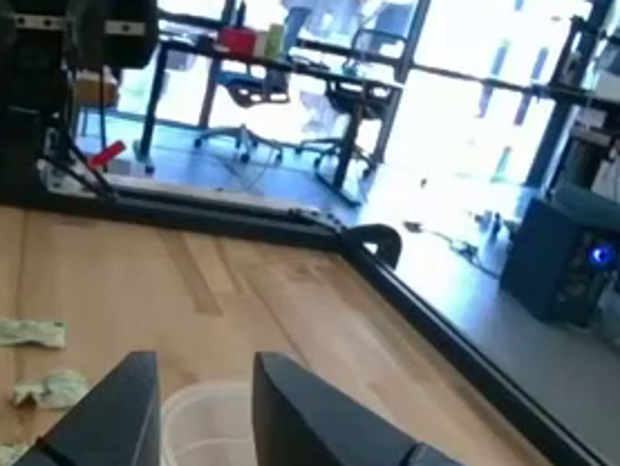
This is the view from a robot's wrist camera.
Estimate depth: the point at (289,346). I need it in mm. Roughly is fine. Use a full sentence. Relative to the camera, the point at (289,346) sits at a depth of 572 mm.
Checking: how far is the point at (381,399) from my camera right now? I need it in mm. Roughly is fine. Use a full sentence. The z-distance from the camera to the point at (381,399) is 530 mm.
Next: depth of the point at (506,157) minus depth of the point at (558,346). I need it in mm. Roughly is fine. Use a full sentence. The range offset of the point at (506,157) beyond the point at (558,346) is 1760 mm.
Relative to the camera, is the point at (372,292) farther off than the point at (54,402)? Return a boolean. True
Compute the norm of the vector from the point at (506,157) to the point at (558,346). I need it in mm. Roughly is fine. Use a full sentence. A string stretched from the point at (506,157) to the point at (558,346) would measure 2032 mm.
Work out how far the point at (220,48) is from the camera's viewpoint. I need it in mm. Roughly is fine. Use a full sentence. The distance between the camera and the point at (220,48) comes out to 4354 mm.
